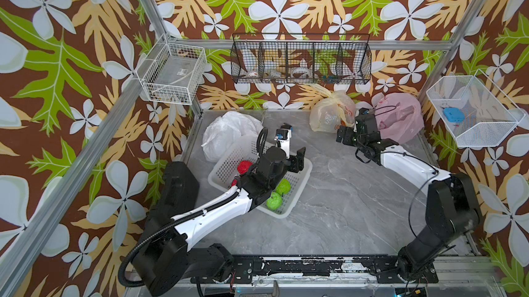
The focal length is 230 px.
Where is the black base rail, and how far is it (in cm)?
(378, 269), 75.2 cm
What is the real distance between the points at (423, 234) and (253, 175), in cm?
46.9
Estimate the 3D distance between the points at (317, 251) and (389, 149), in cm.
44.6
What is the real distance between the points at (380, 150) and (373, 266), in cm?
42.2
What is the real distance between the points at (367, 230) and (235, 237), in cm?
49.2
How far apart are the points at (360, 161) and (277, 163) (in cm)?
31.8
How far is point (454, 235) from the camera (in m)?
0.463
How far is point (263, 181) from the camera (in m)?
0.619
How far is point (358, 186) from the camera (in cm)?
95.5
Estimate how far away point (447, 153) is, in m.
1.006
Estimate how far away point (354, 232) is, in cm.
84.1
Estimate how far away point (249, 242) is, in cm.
81.4
